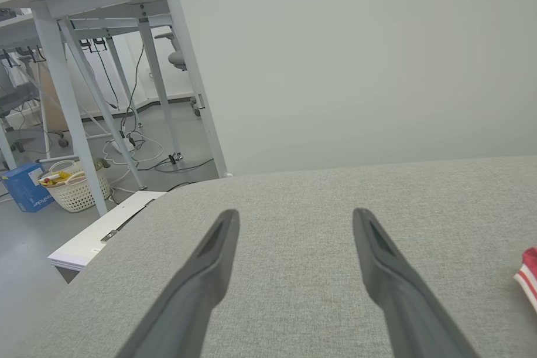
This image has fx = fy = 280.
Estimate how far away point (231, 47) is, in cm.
61.4
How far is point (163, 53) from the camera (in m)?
2.633
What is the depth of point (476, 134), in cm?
61.4
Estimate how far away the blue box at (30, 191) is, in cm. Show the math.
Actual size ≈ 23.0 cm
Opposite edges: (18, 167), (39, 209)
Apparent size = √((39 − 18)² + (209 − 167)²) = 47 px
Distance = focal length × actual size ÷ apparent size = 280 × 23.0 ÷ 47 = 137.0 cm
